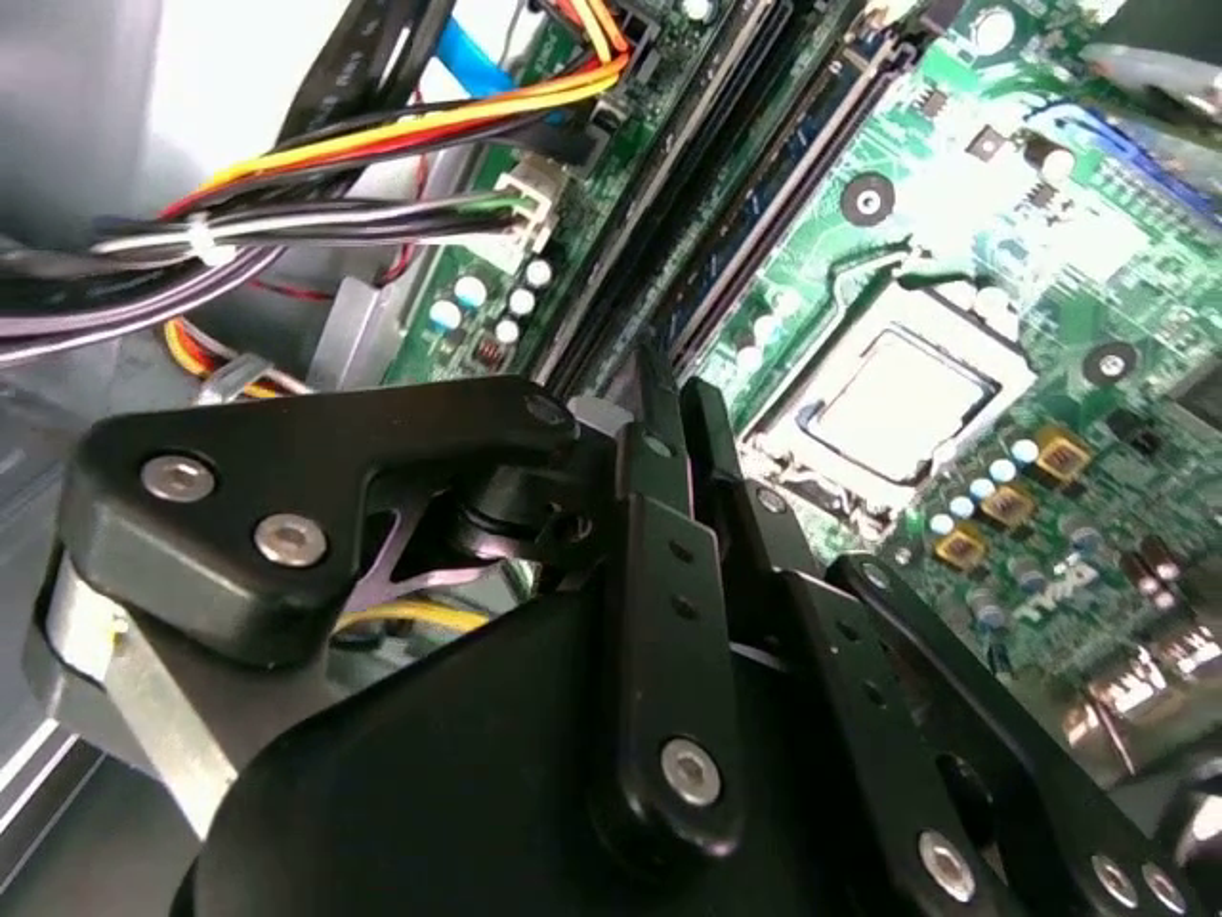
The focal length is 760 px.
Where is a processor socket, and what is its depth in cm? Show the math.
Location: (913, 377)
Edge pixels: (828, 482), (969, 313)
Span in pixels = √((969 − 828)² + (482 − 313)²) = 220 px
Actual span ≈ 5.6 cm
Depth = focal length × actual span ÷ span in pixels = 760 × 5.6 ÷ 220 = 19.3 cm
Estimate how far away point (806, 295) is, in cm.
18.5
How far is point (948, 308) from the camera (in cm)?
17.8
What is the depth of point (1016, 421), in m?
0.196
